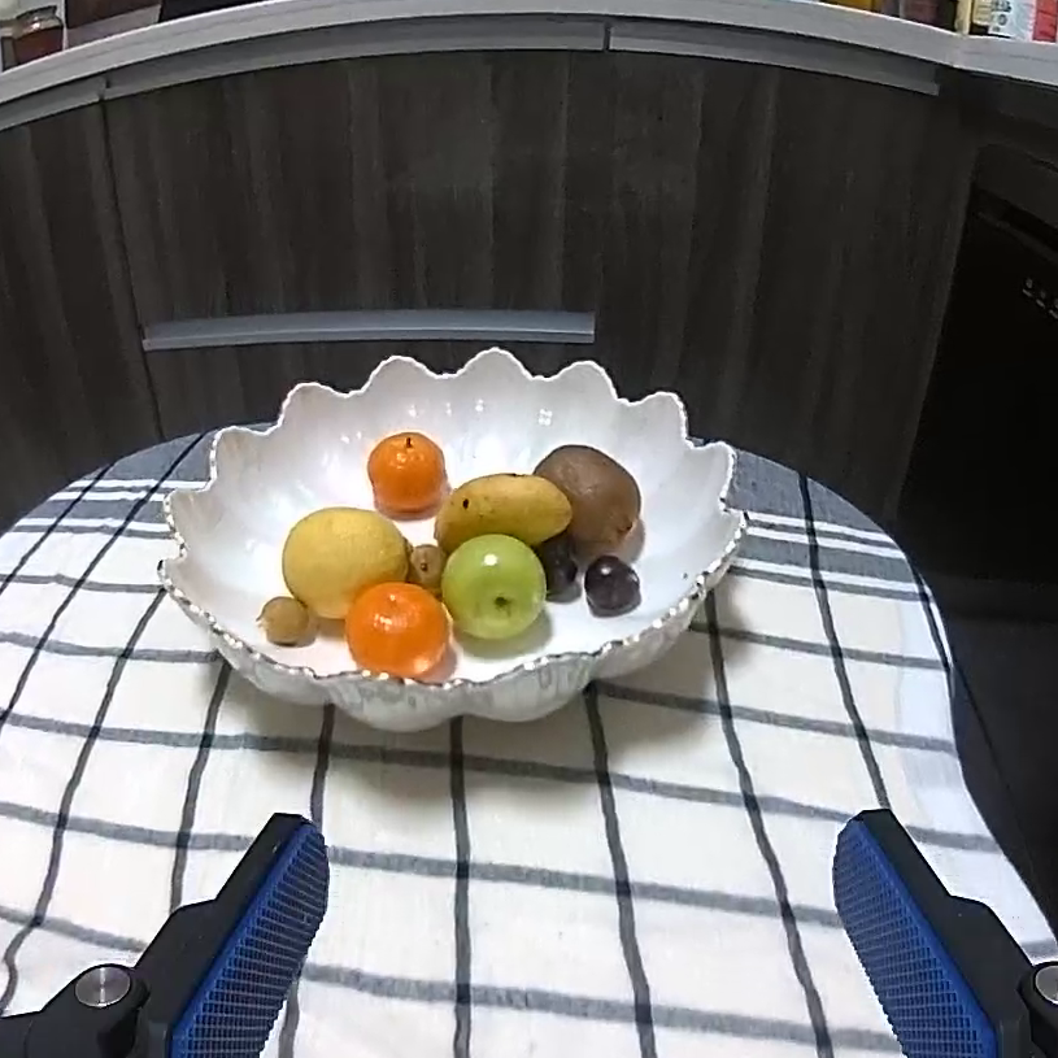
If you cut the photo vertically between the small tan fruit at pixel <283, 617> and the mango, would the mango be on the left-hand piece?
no

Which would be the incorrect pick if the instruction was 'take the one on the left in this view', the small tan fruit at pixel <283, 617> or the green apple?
the green apple

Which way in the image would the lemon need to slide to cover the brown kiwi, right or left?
right

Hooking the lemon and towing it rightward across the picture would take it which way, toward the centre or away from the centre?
toward the centre

